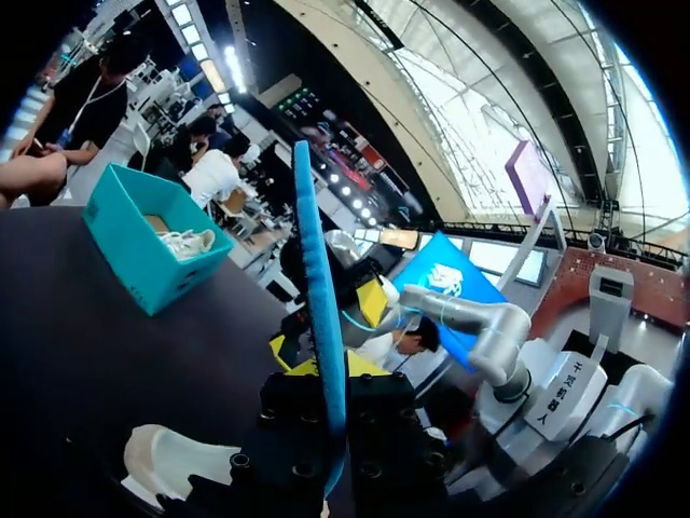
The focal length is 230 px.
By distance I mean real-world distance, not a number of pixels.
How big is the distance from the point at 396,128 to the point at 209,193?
5.24 m

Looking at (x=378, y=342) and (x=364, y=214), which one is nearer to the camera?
(x=378, y=342)

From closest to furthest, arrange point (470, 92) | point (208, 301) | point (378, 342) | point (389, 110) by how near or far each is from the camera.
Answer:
1. point (208, 301)
2. point (378, 342)
3. point (470, 92)
4. point (389, 110)

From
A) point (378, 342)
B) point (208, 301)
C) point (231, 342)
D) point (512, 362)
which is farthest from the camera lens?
point (378, 342)

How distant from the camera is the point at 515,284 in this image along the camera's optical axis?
98.52 inches

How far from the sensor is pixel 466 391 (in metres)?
1.58

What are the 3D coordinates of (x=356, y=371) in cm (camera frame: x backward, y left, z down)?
(-8.9, -0.6, 4.6)

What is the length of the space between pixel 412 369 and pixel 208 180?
108.46 inches

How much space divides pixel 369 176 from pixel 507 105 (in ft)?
14.09

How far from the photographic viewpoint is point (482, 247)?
359.8cm

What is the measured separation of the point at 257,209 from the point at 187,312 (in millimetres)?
4104

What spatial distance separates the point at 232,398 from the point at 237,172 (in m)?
1.67

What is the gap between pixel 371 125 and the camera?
18.104ft

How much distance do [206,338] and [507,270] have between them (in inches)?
92.99

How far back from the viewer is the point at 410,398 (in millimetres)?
63

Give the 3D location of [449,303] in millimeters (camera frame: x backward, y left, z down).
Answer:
(-587, -300, 111)

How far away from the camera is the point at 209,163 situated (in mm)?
1335

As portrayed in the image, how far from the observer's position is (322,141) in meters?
5.83

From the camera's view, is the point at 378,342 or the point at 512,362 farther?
the point at 378,342

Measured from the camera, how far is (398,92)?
14.904ft

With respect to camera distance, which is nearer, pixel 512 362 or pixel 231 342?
pixel 512 362

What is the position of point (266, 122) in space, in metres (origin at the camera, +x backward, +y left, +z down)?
(-5.552, 2.234, -4.197)

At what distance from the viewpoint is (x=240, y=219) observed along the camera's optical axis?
7.485 ft
